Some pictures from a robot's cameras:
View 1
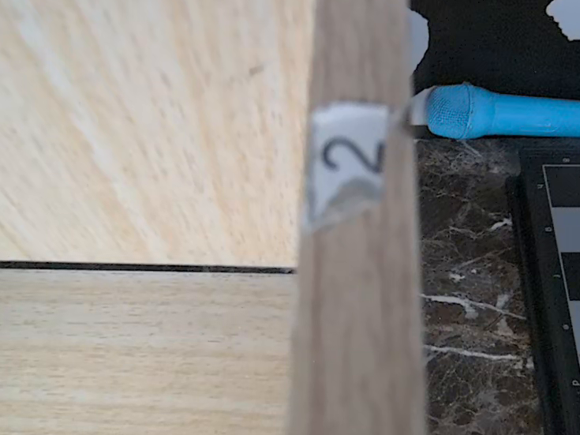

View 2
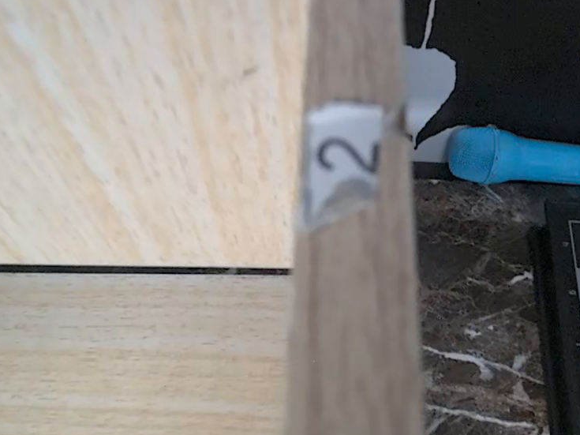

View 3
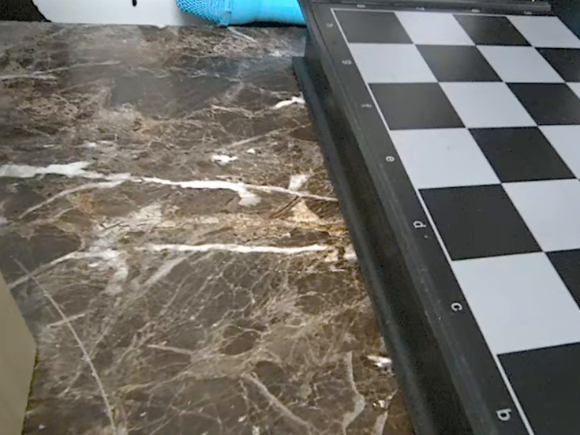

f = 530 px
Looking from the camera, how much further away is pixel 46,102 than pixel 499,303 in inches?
5.4 inches

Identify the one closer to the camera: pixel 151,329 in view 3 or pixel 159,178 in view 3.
pixel 151,329 in view 3

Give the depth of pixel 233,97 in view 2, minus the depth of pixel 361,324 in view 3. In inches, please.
-4.7 inches

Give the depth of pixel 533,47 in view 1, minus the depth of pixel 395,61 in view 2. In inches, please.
15.5 inches

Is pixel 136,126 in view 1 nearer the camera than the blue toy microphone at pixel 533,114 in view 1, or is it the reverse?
pixel 136,126 in view 1

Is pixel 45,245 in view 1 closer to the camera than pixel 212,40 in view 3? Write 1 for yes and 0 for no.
1

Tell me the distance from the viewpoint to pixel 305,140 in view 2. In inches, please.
2.7 inches

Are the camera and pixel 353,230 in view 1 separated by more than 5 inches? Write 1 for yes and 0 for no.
0

